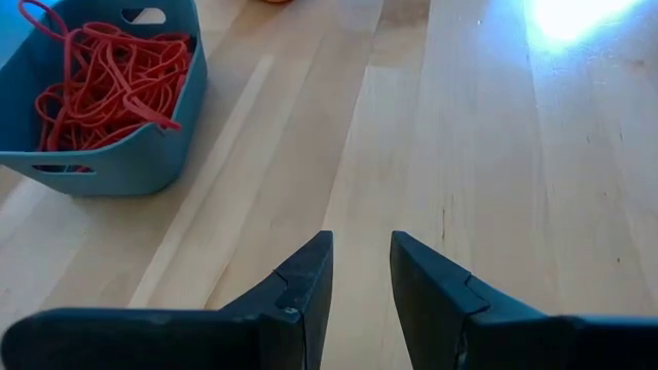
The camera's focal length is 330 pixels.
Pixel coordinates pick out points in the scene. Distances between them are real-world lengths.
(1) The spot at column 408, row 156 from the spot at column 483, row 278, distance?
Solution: ~9.4 centimetres
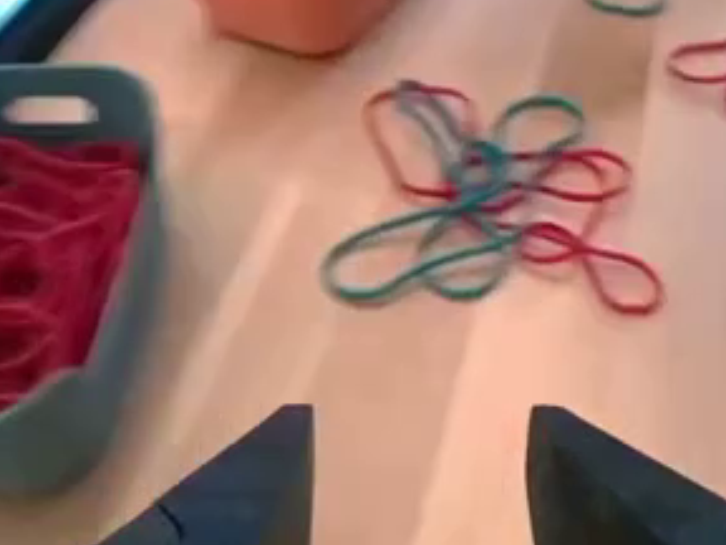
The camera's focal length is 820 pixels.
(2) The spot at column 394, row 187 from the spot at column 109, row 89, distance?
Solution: ~11.8 centimetres
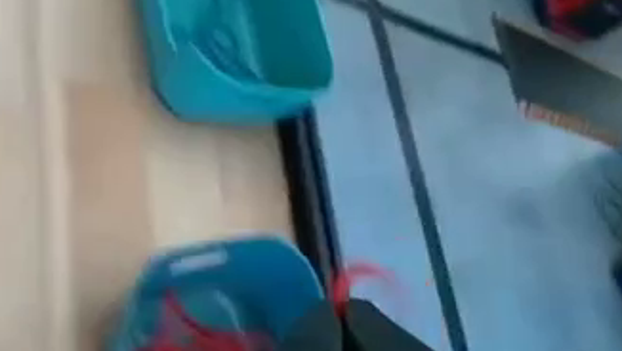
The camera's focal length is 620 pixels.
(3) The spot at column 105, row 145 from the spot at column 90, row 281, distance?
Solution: ~7.8 centimetres
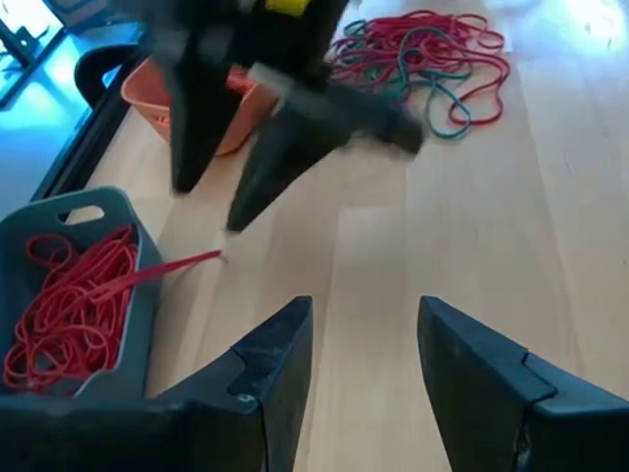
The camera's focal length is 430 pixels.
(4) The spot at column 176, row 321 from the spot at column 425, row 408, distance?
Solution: ~16.8 centimetres
